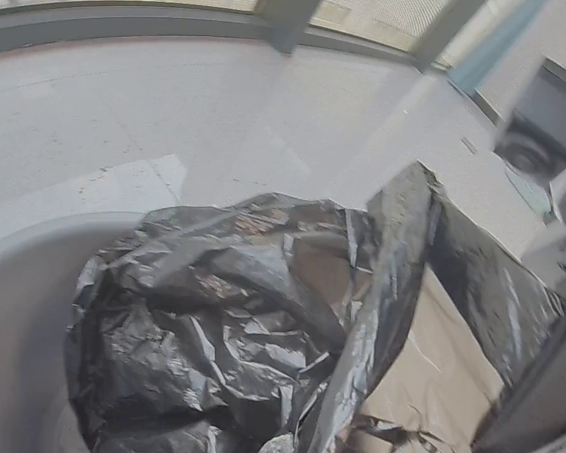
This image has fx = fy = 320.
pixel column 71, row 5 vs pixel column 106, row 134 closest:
Pixel column 106, row 134.
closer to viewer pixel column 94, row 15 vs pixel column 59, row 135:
Pixel column 59, row 135.
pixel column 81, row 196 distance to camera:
0.413 metres.
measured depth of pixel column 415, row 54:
1.960 metres.
